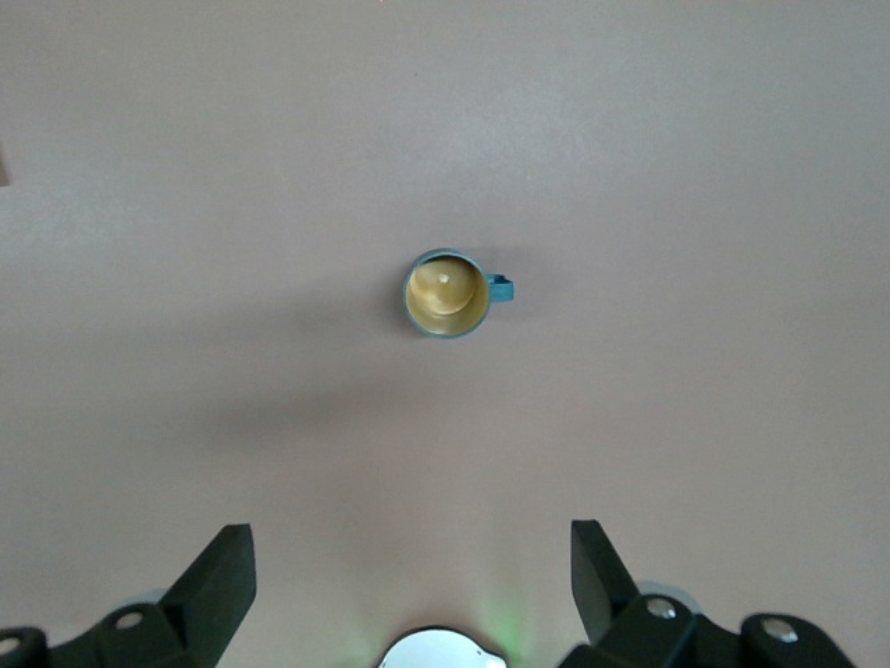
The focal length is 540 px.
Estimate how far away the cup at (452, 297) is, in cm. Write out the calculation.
Actual size ≈ 9.0 cm
Opposite edges: (431, 335), (474, 260)
Size in pixels = √((474 − 431)² + (335 − 260)²) = 86 px
Distance = focal length × actual size ÷ size in pixels = 540 × 9.0 ÷ 86 = 56.5 cm
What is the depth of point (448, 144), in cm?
54.7
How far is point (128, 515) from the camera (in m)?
0.639
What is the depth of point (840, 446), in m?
0.647
